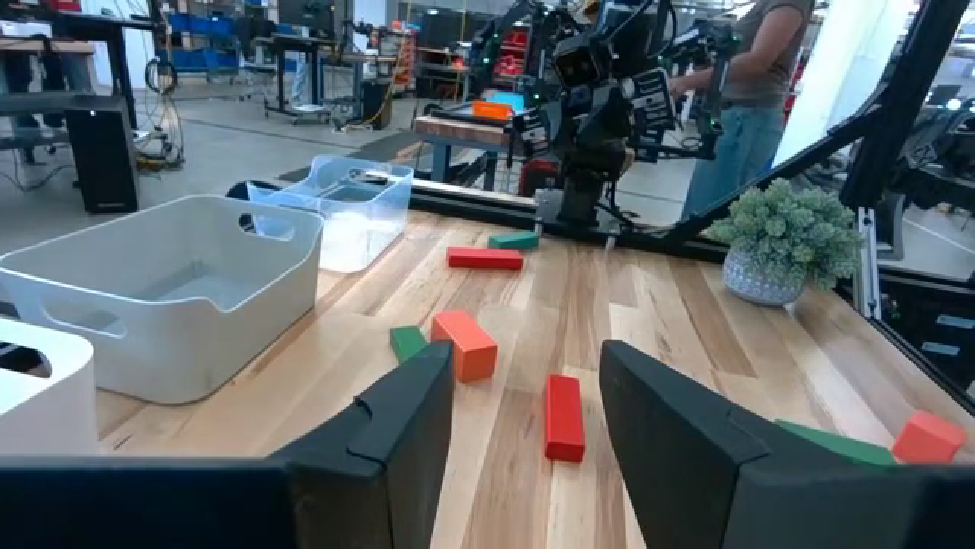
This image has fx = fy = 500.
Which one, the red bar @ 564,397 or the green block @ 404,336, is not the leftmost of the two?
The red bar
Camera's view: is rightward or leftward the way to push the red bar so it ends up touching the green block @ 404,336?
Leftward
